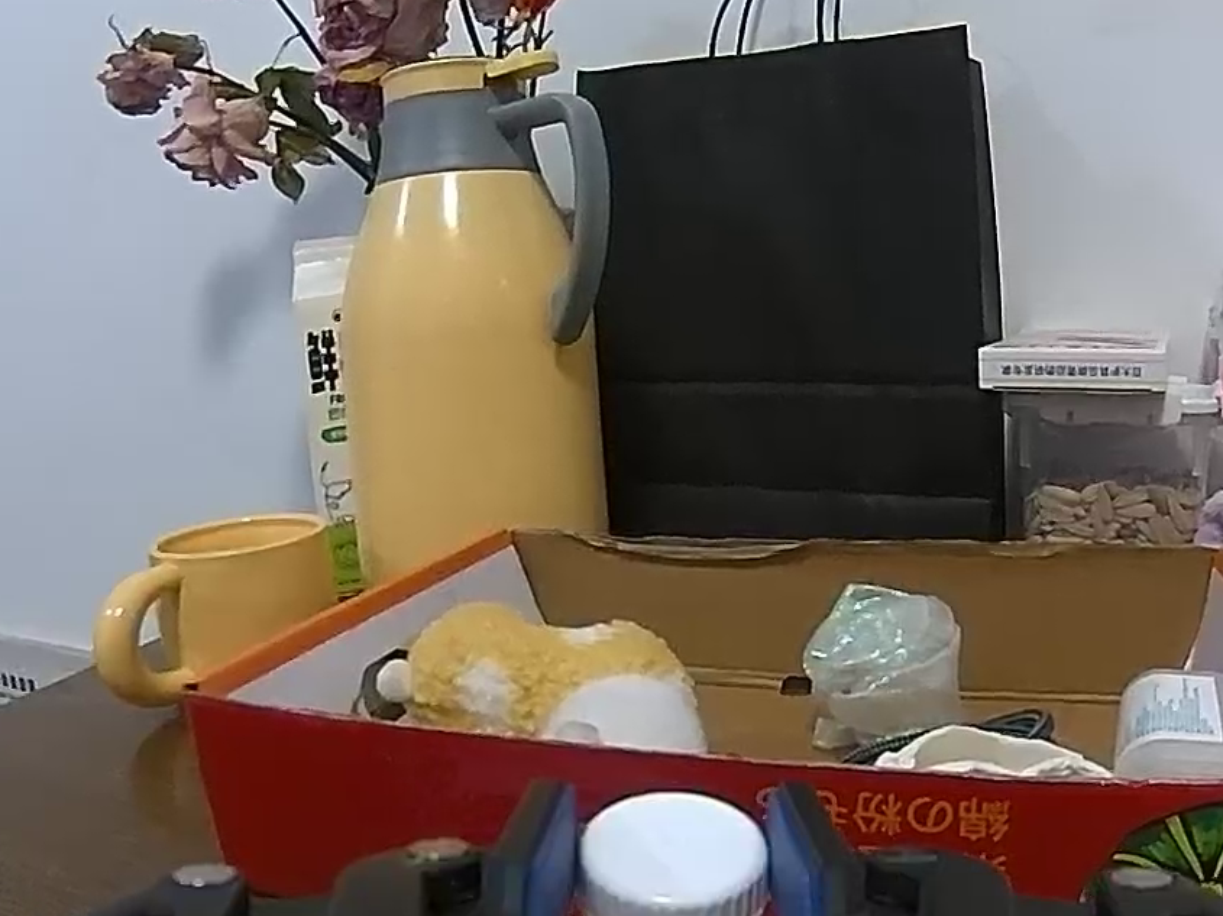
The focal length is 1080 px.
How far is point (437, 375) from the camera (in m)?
0.521
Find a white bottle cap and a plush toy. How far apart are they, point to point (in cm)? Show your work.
White bottle cap: at (675, 868), depth ≈ 12.0 cm
Plush toy: at (556, 680), depth ≈ 35.9 cm
Difference in the image plane ≈ 4.0 cm
Depth difference = 35.9 - 12.0 = 23.9 cm
Total distance = sqrt(difference in the image plane^2 + depth difference^2) = sqrt(4.0^2 + 23.9^2) = 24.2 cm
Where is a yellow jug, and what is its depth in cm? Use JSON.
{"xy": [476, 348], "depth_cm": 51.8}
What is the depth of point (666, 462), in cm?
65.5
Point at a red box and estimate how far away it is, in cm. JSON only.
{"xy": [411, 782], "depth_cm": 27.8}
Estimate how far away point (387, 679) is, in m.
0.362
